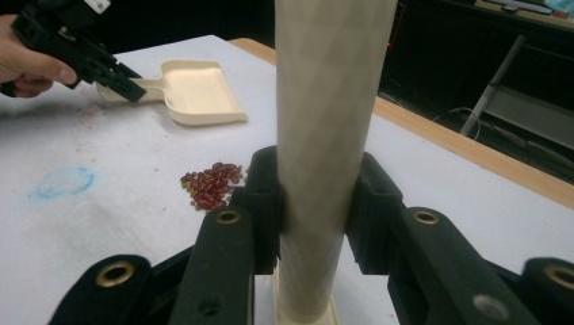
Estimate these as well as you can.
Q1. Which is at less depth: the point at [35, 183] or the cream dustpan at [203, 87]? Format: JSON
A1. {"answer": "point at [35, 183]"}

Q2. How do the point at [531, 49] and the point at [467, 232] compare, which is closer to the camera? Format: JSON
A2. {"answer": "point at [467, 232]"}

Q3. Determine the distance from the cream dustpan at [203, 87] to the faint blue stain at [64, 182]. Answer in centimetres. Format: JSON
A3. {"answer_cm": 23.9}

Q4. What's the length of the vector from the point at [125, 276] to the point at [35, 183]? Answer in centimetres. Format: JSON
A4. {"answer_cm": 32.1}

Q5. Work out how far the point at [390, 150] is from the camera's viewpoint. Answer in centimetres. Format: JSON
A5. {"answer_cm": 39.2}

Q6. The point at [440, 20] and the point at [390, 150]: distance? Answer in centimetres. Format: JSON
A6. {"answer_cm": 158.0}

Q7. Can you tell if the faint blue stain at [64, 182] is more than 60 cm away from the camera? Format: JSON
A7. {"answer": false}

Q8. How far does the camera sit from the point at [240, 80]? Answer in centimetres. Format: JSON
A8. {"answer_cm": 50.8}

